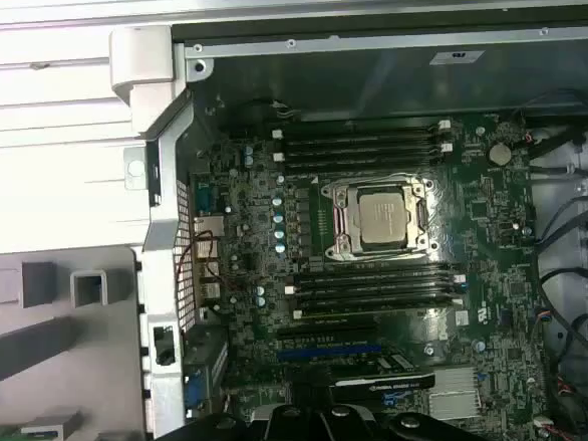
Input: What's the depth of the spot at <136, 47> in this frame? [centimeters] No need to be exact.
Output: 21 cm
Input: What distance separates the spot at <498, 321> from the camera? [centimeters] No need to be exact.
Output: 36 cm
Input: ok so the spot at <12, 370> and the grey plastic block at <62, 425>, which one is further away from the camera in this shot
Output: The grey plastic block at <62, 425>
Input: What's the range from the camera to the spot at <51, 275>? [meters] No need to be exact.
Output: 0.35 m
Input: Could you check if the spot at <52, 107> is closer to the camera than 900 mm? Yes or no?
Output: Yes
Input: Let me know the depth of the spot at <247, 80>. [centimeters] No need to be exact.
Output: 26 cm
